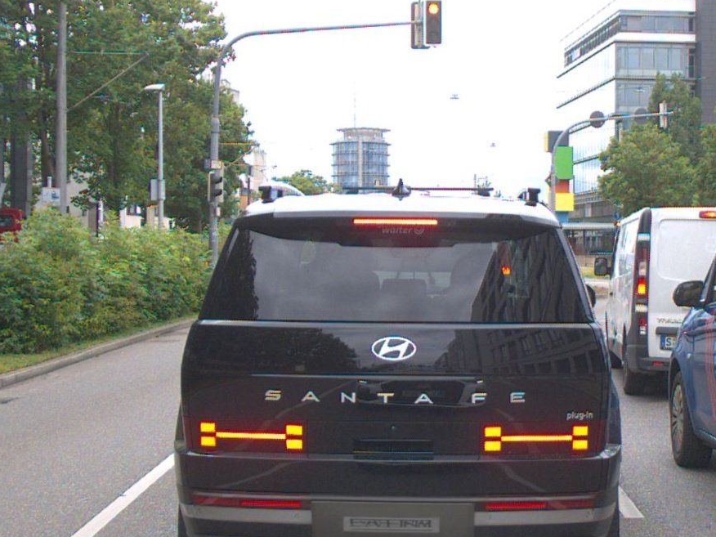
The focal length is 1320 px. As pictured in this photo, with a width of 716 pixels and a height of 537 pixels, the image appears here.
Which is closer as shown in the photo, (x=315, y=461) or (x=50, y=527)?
(x=315, y=461)

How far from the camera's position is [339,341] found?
4.98m

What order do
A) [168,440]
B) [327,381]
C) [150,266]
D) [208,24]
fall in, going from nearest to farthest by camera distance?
[327,381] < [168,440] < [150,266] < [208,24]

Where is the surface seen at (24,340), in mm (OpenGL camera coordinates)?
(-4398, -909, -17840)

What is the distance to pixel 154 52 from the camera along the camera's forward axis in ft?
153

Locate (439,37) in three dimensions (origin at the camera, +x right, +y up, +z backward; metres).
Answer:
(1.73, 4.67, -27.79)

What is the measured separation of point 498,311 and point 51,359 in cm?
1372

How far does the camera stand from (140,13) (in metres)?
49.2

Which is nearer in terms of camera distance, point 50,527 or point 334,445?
point 334,445

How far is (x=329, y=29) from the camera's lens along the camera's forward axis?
2847 centimetres

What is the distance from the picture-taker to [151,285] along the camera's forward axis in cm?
2323

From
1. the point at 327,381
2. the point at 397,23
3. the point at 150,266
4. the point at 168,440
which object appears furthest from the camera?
the point at 397,23

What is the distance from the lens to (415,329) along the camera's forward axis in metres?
4.84

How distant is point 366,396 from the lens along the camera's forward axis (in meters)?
4.82

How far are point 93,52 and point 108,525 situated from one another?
36.4 meters

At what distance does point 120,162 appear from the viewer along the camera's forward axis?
51.4m

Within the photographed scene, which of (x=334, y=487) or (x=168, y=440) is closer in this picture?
(x=334, y=487)

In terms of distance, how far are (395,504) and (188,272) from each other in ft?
68.6

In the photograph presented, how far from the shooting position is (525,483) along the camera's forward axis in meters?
4.80

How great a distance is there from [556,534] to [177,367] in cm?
1300

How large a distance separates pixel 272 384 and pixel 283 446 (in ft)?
0.73

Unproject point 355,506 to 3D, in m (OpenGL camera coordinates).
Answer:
(-0.01, -0.84, -4.92)

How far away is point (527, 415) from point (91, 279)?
15.9 metres
